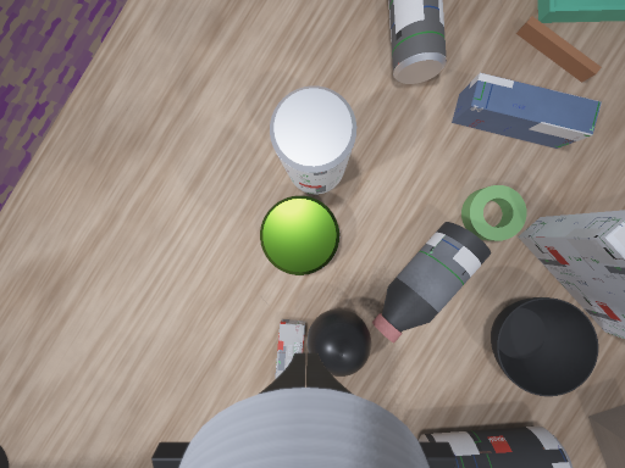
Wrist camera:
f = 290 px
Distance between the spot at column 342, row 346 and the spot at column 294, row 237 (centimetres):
12 centimeters
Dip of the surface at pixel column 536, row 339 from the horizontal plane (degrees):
0 deg
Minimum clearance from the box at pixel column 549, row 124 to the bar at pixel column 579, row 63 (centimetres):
5 centimeters
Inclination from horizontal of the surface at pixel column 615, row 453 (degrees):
90 deg
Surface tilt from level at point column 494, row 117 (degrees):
88 deg
